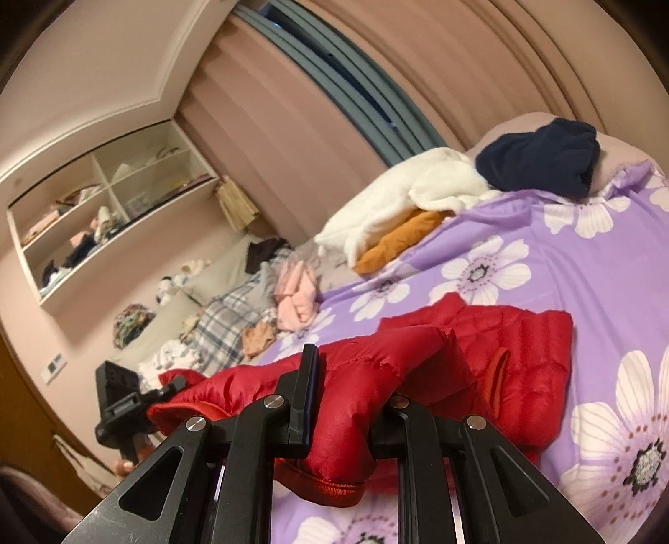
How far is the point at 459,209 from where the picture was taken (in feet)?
1.768

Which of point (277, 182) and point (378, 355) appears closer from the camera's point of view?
point (378, 355)

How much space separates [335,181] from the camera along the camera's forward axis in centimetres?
152.2

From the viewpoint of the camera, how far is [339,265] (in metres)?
0.954

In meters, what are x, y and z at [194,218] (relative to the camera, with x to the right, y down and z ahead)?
(-1.082, -0.546, 1.750)

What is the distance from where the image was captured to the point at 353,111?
117.3 centimetres

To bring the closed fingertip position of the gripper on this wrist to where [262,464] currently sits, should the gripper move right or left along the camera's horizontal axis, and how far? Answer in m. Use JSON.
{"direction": "left", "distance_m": 0.020}

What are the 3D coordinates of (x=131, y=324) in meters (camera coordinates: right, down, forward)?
(-1.158, 0.204, 1.144)

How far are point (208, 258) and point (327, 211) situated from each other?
93.2 centimetres

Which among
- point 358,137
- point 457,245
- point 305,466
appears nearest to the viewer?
point 305,466

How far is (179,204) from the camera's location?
1.544m

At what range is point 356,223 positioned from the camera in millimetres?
744

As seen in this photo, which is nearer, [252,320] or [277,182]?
[252,320]

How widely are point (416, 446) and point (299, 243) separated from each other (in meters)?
1.935

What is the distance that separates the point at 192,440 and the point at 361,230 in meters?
0.712

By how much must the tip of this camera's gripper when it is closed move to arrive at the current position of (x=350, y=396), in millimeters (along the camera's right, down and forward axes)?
(4, -1, -49)

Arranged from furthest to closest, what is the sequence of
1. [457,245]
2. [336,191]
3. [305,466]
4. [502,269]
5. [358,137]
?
[336,191]
[358,137]
[457,245]
[502,269]
[305,466]

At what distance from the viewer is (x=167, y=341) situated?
1175 millimetres

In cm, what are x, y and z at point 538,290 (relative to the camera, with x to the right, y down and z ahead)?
(31.5, 0.2, 30.9)

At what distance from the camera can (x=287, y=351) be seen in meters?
0.846

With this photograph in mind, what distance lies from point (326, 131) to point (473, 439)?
5.211 feet

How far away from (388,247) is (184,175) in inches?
71.30

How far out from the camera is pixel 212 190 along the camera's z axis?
1.816 metres

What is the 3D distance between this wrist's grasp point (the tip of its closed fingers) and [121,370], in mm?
377

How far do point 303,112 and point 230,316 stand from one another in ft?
4.065

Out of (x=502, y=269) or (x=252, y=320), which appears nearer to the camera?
(x=502, y=269)

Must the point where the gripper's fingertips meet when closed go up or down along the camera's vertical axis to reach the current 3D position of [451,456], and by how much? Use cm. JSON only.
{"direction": "down", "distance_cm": 2.0}
